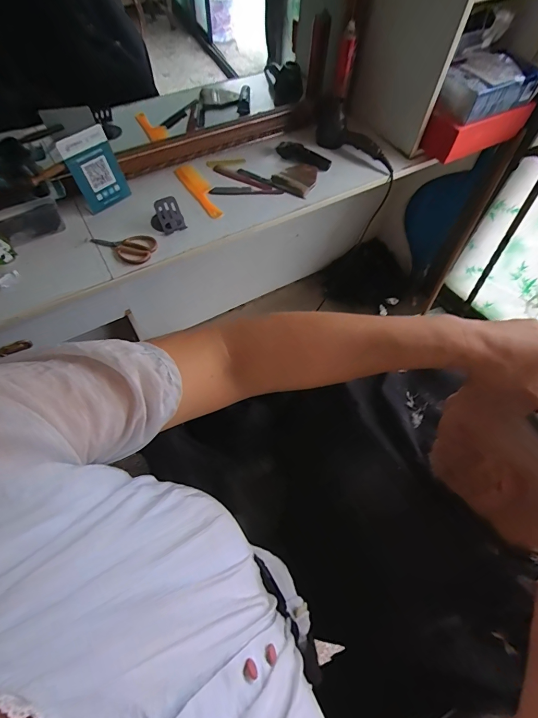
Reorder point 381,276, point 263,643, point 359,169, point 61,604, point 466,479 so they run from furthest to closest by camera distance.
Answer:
point 381,276
point 359,169
point 466,479
point 263,643
point 61,604

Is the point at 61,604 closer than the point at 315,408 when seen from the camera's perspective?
Yes

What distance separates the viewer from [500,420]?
0.347m

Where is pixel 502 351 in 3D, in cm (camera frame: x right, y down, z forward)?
(19.1, -0.6, 29.3)

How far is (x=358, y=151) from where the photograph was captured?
3.549 feet

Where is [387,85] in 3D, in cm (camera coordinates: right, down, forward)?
(33.5, -77.3, 101.1)

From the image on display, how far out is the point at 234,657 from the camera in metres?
0.208

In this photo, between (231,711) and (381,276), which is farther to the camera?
(381,276)

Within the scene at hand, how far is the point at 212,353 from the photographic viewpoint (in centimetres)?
28.3

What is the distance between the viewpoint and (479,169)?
1.288 meters

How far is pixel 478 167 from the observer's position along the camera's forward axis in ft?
4.223

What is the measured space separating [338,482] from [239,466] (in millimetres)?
237

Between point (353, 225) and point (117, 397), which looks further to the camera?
point (353, 225)

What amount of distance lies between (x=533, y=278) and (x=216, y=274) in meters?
1.198

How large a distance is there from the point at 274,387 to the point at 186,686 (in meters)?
0.202

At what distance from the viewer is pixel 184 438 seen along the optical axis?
2.413 ft

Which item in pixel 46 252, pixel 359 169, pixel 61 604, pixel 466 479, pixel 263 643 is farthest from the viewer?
pixel 359 169

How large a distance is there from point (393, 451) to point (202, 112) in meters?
1.155

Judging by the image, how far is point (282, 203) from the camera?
1.005 m

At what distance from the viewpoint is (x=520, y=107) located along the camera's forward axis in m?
1.019

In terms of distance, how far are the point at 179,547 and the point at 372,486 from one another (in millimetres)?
414

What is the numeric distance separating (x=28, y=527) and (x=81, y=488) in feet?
0.106

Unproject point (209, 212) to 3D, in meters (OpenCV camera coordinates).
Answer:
(-0.154, -0.382, 0.931)
